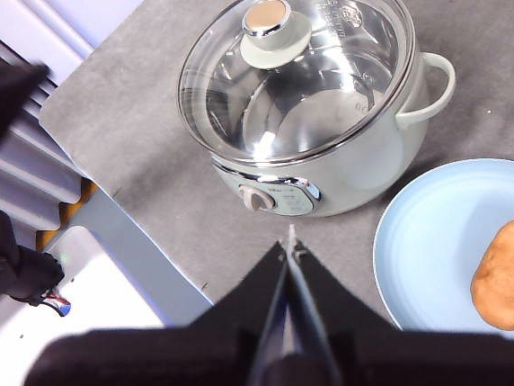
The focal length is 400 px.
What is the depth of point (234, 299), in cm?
9.0
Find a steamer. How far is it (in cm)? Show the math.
Location: (381, 151)
Opposite edges: (217, 170), (409, 14)
Size in pixels = sqrt((409 - 217)^2 + (170 - 14)^2) = 247 px
Physical size: about 23.3 cm
Depth = focal length * physical size / size in pixels = 400 * 23.3 / 247 = 37.7 cm
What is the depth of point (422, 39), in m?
0.526
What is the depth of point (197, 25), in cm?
70.8
